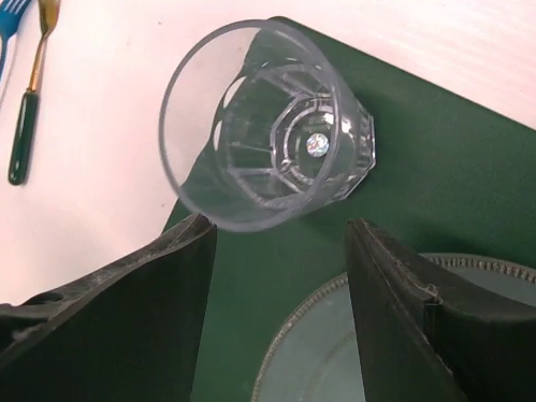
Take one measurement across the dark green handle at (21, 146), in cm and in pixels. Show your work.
Real size ≈ 8.1 cm
Endpoints: (15, 183), (31, 92)
Size in pixels = √((31 − 15)² + (183 − 92)²) = 92 px
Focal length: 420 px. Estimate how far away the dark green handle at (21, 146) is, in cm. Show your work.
Distance = focal length × real size ÷ size in pixels = 420 × 8.1 ÷ 92 = 37.0 cm
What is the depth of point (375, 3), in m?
0.236
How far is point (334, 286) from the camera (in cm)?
22.0
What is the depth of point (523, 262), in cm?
19.8
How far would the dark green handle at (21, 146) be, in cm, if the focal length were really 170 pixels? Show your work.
Distance = focal length × real size ÷ size in pixels = 170 × 8.1 ÷ 92 = 15.0 cm
